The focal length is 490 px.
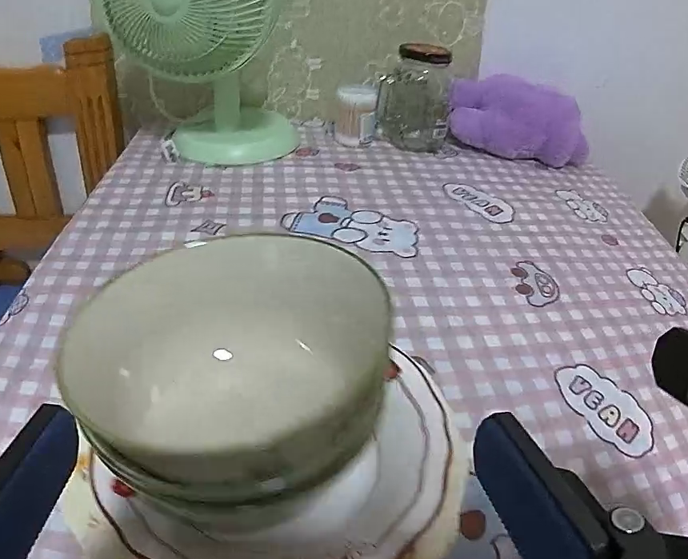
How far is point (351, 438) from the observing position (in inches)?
5.97

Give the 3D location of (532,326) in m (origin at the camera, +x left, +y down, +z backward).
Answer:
(-0.158, 0.039, -0.389)

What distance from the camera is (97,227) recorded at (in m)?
0.441

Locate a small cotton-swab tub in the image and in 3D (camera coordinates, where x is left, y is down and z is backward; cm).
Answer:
[356, 115], at (-2.0, -21.4, -62.2)

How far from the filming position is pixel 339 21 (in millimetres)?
639

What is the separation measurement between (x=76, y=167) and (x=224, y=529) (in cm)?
73.9

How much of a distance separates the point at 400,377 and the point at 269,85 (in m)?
0.563

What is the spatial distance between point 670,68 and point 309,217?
29.10 inches

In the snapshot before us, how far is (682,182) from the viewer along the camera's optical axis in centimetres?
68.0

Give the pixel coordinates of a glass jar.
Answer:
(417, 100)

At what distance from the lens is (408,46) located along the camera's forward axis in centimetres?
59.6

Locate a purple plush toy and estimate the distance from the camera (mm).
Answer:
(521, 119), 645 mm

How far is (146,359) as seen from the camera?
0.629ft

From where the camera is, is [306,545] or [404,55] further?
[404,55]

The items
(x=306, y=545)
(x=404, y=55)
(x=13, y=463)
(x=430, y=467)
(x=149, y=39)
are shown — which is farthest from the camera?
(x=404, y=55)

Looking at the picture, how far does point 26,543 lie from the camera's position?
69mm

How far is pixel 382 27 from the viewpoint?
0.648 meters

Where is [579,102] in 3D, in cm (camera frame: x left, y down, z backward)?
(-40.8, -29.1, -72.9)

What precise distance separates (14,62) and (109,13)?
310 millimetres

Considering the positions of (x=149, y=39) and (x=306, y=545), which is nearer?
(x=306, y=545)

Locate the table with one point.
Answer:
(469, 223)
